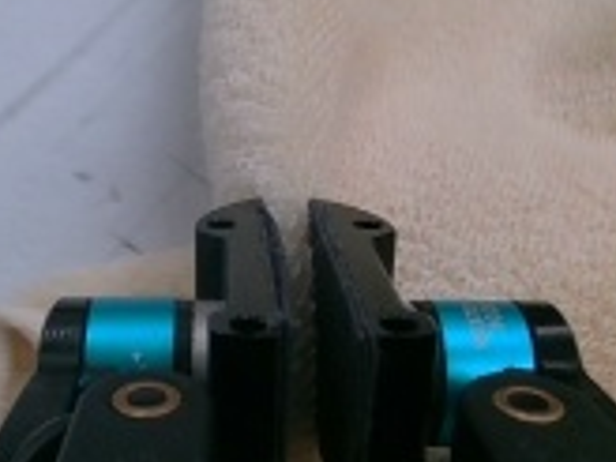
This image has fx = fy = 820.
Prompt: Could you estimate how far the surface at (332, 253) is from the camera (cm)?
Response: 9.5 cm

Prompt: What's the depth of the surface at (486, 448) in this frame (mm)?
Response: 69 mm

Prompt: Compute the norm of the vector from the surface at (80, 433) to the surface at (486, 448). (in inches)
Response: 1.3 in

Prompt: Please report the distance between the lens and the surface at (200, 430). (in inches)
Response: 2.7 in

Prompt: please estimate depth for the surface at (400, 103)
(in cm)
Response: 16.4 cm

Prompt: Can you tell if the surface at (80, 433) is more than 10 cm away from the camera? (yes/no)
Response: no

